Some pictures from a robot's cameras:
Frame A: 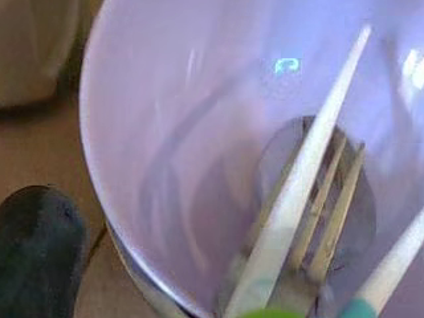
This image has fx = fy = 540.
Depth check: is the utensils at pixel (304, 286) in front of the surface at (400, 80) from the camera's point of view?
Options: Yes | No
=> Yes
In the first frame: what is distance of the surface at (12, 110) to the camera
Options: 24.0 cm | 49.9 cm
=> 24.0 cm
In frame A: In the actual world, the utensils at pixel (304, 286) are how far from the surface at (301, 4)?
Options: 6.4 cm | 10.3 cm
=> 10.3 cm
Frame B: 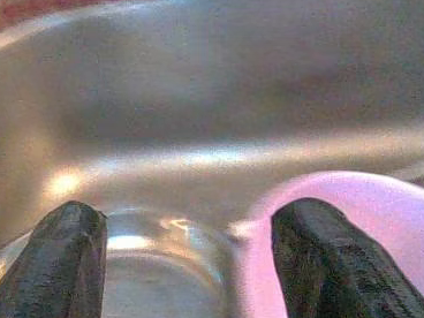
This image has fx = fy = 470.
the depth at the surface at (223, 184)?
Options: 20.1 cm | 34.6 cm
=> 34.6 cm
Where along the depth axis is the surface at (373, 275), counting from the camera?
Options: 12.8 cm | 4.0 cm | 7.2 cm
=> 7.2 cm
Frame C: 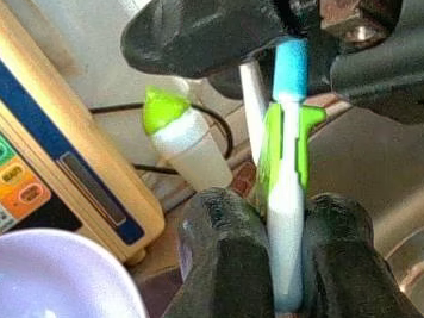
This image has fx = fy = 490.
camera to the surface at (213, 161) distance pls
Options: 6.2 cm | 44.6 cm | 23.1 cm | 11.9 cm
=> 44.6 cm
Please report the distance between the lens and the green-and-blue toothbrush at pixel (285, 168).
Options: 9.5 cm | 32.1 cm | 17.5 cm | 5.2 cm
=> 9.5 cm
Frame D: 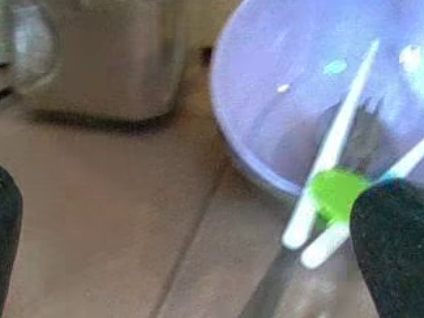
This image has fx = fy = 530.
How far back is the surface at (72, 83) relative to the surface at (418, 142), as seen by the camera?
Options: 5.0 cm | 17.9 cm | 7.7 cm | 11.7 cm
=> 5.0 cm
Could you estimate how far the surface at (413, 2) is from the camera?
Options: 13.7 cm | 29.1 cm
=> 29.1 cm
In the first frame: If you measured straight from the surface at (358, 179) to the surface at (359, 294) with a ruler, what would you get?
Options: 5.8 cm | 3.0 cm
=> 5.8 cm
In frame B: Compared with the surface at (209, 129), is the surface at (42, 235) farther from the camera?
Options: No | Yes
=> No
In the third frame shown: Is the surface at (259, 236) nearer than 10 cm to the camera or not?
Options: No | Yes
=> Yes
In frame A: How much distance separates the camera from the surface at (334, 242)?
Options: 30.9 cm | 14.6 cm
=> 14.6 cm
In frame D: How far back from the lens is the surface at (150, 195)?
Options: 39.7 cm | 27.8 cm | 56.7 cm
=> 27.8 cm
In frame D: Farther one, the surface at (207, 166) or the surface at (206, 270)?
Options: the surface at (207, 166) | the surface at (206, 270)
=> the surface at (207, 166)
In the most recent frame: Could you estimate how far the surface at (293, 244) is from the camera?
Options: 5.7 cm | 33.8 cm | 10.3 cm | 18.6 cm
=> 18.6 cm
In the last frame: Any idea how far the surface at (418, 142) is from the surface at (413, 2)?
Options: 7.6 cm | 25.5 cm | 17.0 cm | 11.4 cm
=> 7.6 cm
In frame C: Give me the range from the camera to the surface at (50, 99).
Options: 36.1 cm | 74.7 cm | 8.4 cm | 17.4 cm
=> 36.1 cm
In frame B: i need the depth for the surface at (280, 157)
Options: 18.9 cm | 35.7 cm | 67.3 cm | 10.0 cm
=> 35.7 cm
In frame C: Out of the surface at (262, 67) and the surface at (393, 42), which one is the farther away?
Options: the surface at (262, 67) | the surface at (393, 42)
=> the surface at (262, 67)
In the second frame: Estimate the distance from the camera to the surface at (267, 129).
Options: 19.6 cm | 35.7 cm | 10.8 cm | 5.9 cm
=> 35.7 cm
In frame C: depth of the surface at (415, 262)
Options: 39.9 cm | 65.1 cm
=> 39.9 cm
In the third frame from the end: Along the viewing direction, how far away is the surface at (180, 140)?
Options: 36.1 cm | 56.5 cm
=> 36.1 cm
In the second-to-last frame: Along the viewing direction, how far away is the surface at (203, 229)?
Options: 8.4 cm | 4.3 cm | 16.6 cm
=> 8.4 cm
